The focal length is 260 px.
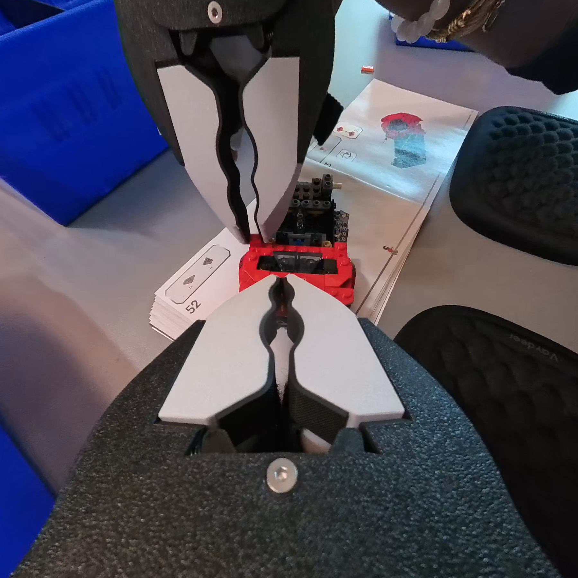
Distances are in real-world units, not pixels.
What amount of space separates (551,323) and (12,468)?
1.028 feet

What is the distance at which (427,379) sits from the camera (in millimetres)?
73

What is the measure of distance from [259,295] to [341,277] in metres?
0.060

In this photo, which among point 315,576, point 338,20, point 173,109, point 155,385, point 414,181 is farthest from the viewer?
point 338,20

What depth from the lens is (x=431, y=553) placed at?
40 millimetres

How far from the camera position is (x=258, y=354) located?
0.081 meters

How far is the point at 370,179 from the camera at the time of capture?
0.786 feet

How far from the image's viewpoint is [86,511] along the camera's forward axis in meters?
0.047

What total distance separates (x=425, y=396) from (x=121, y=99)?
0.262 m

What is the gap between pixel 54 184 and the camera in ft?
0.591

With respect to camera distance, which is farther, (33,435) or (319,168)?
(319,168)

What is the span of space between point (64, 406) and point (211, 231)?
0.474 ft

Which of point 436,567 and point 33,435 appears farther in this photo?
point 33,435

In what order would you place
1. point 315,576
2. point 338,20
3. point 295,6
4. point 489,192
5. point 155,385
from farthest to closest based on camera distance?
point 338,20 > point 489,192 > point 295,6 > point 155,385 > point 315,576

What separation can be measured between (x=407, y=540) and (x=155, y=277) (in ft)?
0.619

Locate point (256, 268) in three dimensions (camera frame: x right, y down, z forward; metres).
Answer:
(-0.020, -0.013, 0.156)

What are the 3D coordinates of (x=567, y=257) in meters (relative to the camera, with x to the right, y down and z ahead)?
(0.202, -0.023, 0.195)

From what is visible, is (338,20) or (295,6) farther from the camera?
(338,20)

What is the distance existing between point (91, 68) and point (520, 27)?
0.904 ft

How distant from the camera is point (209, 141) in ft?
0.432

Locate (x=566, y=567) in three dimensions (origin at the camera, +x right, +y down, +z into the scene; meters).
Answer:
(0.109, 0.110, 0.103)

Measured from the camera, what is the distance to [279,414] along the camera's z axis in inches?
5.55

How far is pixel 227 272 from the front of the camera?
186mm
